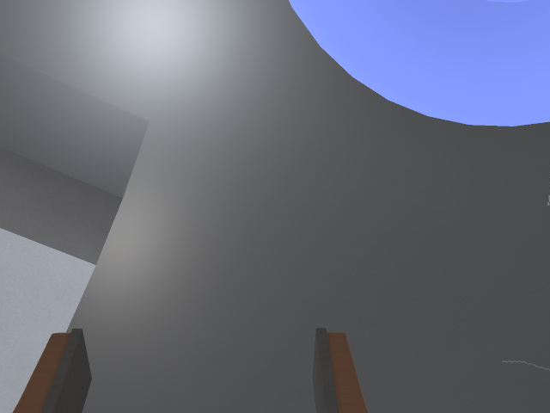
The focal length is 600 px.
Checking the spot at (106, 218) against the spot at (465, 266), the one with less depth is the spot at (106, 218).
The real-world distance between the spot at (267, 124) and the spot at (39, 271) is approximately 7.9 cm.
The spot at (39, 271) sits 16.3 cm from the camera.
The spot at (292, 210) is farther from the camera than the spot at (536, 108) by 3.2 cm.
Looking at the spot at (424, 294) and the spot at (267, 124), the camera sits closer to the spot at (267, 124).
